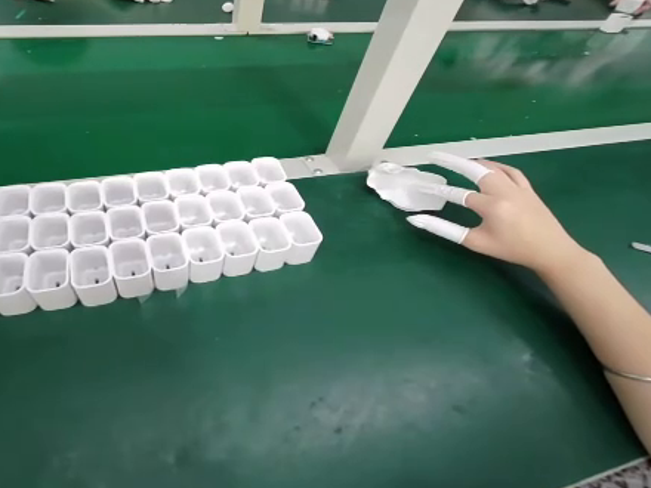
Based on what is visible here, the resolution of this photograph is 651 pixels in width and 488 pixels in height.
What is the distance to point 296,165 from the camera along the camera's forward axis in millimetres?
512

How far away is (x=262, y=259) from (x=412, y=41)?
26.8 centimetres

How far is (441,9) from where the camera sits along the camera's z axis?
0.32 meters

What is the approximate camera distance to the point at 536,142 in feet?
1.85

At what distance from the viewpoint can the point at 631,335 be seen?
1.314ft

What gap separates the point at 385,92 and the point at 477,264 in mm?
227

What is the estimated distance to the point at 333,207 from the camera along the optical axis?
48.3 centimetres

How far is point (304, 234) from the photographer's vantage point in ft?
1.35

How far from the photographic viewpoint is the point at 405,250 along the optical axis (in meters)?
0.47

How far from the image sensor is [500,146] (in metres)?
0.54

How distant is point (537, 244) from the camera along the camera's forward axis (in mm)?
407

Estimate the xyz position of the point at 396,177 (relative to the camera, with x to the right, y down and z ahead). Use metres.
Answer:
(0.070, -0.087, 0.471)

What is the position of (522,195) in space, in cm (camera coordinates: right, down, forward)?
(16.8, -5.7, 42.6)

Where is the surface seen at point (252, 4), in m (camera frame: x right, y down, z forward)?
(-0.111, -0.496, 0.652)
